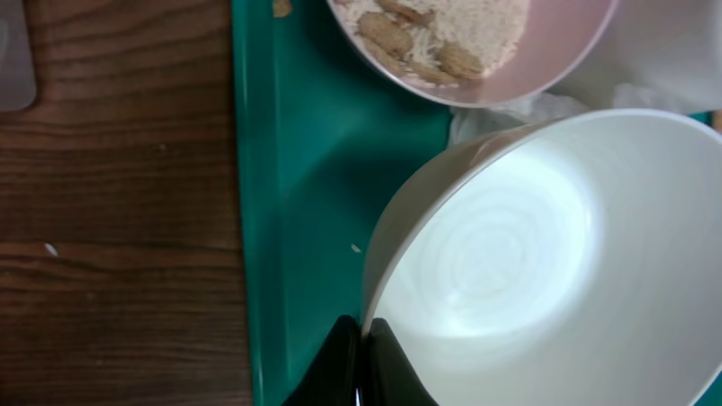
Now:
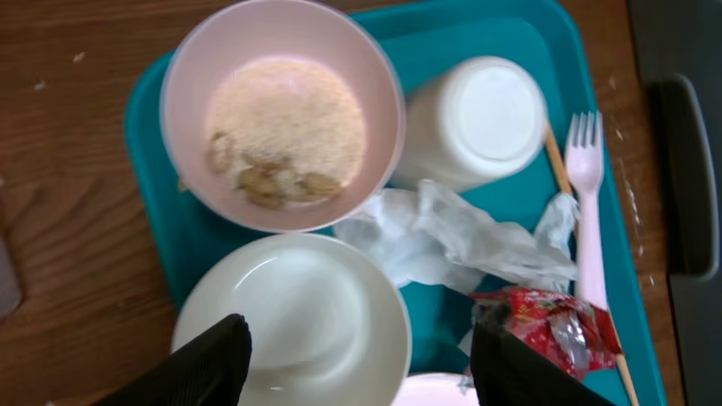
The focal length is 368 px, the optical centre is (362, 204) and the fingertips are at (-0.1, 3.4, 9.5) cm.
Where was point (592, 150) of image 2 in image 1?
out of view
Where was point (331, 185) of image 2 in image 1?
[475, 66]
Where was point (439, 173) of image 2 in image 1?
[660, 83]
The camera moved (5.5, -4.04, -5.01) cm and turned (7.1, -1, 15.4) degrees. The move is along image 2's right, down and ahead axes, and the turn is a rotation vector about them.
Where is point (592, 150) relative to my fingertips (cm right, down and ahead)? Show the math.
In image 1: out of view, so can't triangulate
Estimated depth ~ 25.9 cm
Right of the camera ~ 16.4 cm
Down from the camera ~ -3.8 cm
From the fingertips = (right, down, depth) - fingertips = (16.4, -3.8, 25.9) - (-0.1, 3.4, 9.5) = (16.5, -7.2, 16.4) cm
Would the fingertips close on that exact spot? no
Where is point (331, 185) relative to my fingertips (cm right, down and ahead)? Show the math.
In image 1: (475, 66)
Lens distortion: small
Corrected for the turn = (475, 66) rotated by (-7.1, 1, -15.4) degrees = (444, 90)
Disparity in x = 444 - 331 = 113 px
Pixels from centre = 444 - 362 = 82 px
Depth = (focal length * move right - pixels from centre * move ahead) / disparity = (368 * 5.5 - 82 * (-5.01)) / 113 = (2024 - (-410.82)) / 113 = 2434.82 / 113 = 21.5 cm
Right of the camera = (x - centre x) * depth / focal length = (331 - 362) * 21.5 / 368 = -1.8 cm
Down from the camera = (y - centre y) * depth / focal length = (185 - 204) * 21.5 / 368 = -1.1 cm
From the fingertips = (right, down, depth) - fingertips = (-1.8, -1.1, 21.5) - (-0.1, 3.4, 9.5) = (-1.7, -4.5, 12.0) cm
Would the fingertips close on that exact spot? no
